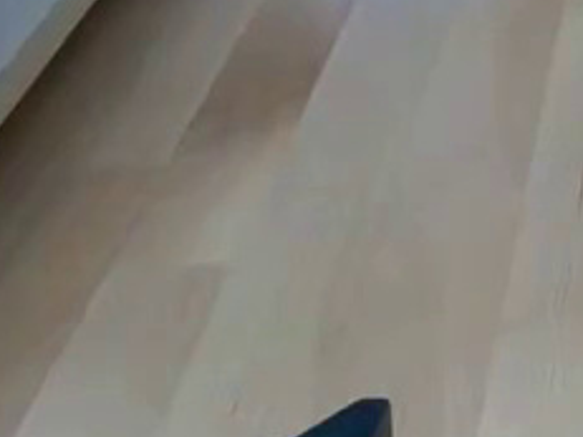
Estimate depth: pixel (200, 167).
(1) 48 cm
(2) 32 cm
(3) 21 cm
(4) 14 cm
Answer: 2
How far does the camera sit from pixel (425, 34)?
(1) 60 cm
(2) 33 cm
Answer: 2
60 cm — is pixel (127, 8) closer than that to the camera?
(1) No
(2) Yes
Answer: 2
camera to pixel (415, 311) distance pls
(1) 24 cm
(2) 49 cm
(3) 216 cm
(4) 103 cm
Answer: 1
Is the camera more than 20 cm away from pixel (561, 183)?
(1) Yes
(2) No
Answer: 1
How far does pixel (425, 34) sit from pixel (415, 311)?
(1) 14 cm
(2) 4 cm
(3) 7 cm
(4) 2 cm
Answer: 1
Which is closest to the camera between pixel (21, 205) and pixel (397, 198)?
(1) pixel (397, 198)
(2) pixel (21, 205)
Answer: 1
How distant is pixel (200, 167) from pixel (21, 205)?
(1) 7 cm
(2) 15 cm
Answer: 1
